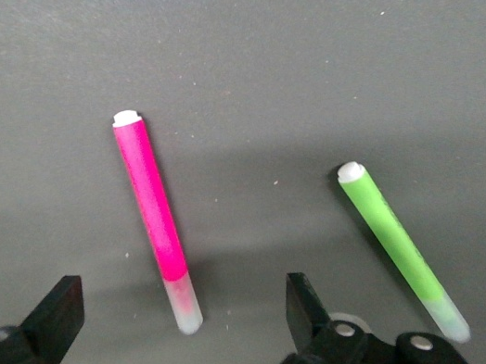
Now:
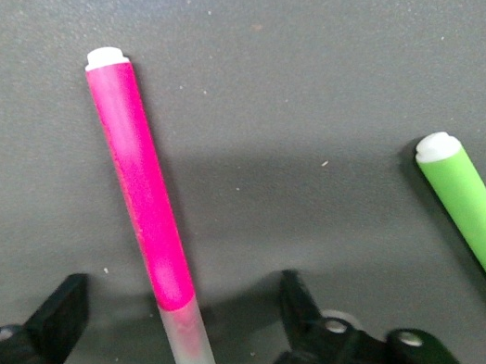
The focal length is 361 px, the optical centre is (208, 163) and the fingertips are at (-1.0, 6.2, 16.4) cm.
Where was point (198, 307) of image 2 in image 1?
[189, 278]
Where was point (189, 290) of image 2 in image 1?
[183, 268]
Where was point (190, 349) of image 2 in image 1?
[185, 307]
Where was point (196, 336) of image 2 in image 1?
[188, 298]
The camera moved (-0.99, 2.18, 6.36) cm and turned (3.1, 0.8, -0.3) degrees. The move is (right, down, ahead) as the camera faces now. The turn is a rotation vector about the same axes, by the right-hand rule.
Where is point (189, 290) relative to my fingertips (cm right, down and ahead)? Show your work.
Same point in image 1: (183, 268)
Lens distortion: small
With the camera's turn undone = (183, 268) rotated by (-3.1, -0.8, 0.3) degrees = (177, 290)
Disparity in x = 177 − 189 = -12 px
Pixels from centre = 177 − 208 = -31 px
Depth = (focal length × move right − pixels from centre × move ahead) / disparity = (361 × (-0.99) − (-31) × 6.36) / (-12) = (-357.39 − (-197.16)) / (-12) = -160.23 / (-12) = 13.4 cm
Right of the camera = (x − centre x) × depth / focal length = (189 − 208) × 13.4 / 361 = -0.7 cm
Down from the camera = (y − centre y) × depth / focal length = (290 − 163) × 13.4 / 361 = 4.7 cm
From the fingertips = (right, down, depth) − fingertips = (-0.7, 4.7, 13.4) − (-1.0, 6.2, 16.4) = (0.3, -1.5, -3.0) cm
Would closing now pinch that exact spot? maybe
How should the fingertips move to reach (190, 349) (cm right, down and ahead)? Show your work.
Same point in image 1: (185, 307)
Lens distortion: small
With the camera's turn undone = (185, 307) rotated by (-3.1, -0.8, 0.3) degrees = (179, 330)
Disparity in y = 330 − 349 = -19 px
Pixels from centre = 330 − 163 = 167 px
Depth = (focal length × move down − pixels from centre × move ahead) / disparity = (361 × 2.18 − 167 × 6.36) / (-19) = (786.98 − 1062.12) / (-19) = -275.14 / (-19) = 14.5 cm
Right of the camera = (x − centre x) × depth / focal length = (190 − 208) × 14.5 / 361 = -0.7 cm
Down from the camera = (y − centre y) × depth / focal length = (349 − 163) × 14.5 / 361 = 7.5 cm
From the fingertips = (right, down, depth) − fingertips = (-0.7, 7.5, 14.5) − (-1.0, 6.2, 16.4) = (0.3, 1.3, -1.9) cm
Would closing now pinch that exact spot? maybe
